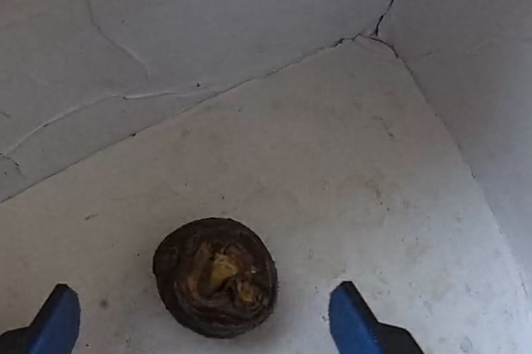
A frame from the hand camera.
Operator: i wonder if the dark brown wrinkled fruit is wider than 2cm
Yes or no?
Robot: yes
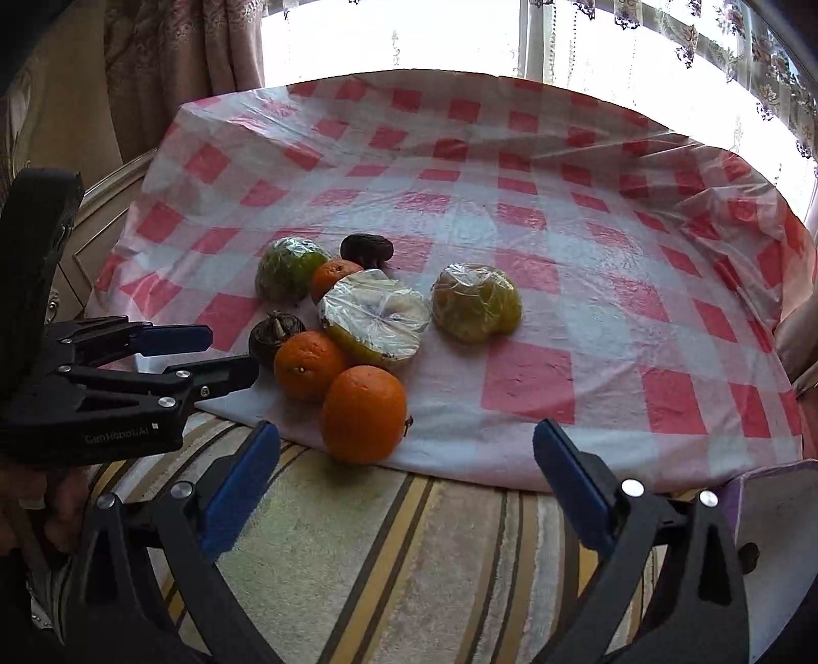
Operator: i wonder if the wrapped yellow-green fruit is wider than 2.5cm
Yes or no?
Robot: yes
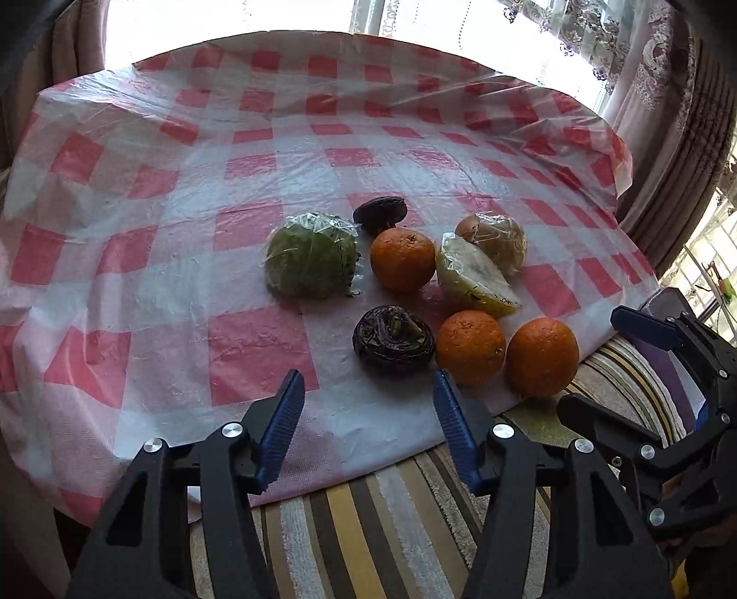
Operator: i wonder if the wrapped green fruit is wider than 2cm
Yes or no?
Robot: yes
